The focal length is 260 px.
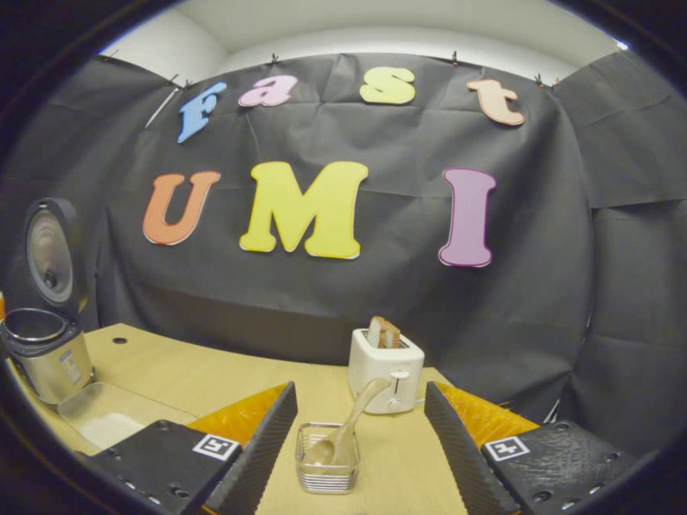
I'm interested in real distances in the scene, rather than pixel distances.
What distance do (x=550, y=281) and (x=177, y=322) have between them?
1191mm

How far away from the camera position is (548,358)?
1.850 ft

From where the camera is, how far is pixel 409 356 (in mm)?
448

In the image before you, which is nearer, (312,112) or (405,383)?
(405,383)

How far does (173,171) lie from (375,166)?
2.510 feet

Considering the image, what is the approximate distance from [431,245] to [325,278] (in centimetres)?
30.3

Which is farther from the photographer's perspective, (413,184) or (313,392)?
(413,184)

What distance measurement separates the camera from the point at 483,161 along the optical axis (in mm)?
669

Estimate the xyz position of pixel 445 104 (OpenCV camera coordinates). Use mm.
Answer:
(335, -619, 719)

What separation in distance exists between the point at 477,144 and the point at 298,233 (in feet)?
2.074

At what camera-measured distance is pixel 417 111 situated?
0.737 m

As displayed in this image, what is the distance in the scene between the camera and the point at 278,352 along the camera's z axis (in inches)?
27.97

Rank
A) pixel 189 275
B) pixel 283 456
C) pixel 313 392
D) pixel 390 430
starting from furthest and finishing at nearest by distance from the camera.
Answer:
pixel 189 275, pixel 313 392, pixel 390 430, pixel 283 456

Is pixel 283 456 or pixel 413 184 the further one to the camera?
pixel 413 184

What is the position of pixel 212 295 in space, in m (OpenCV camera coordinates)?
(-0.404, 0.118, 0.729)

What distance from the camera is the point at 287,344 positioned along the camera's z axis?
27.83 inches

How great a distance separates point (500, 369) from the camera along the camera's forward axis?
0.609m

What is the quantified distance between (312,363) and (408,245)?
0.468 meters

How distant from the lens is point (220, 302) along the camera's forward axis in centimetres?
72.5

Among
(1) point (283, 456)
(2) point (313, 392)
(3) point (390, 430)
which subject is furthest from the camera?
(2) point (313, 392)

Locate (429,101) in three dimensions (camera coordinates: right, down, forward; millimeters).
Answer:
(283, -631, 735)

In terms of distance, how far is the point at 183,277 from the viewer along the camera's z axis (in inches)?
29.34

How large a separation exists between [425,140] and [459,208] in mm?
273
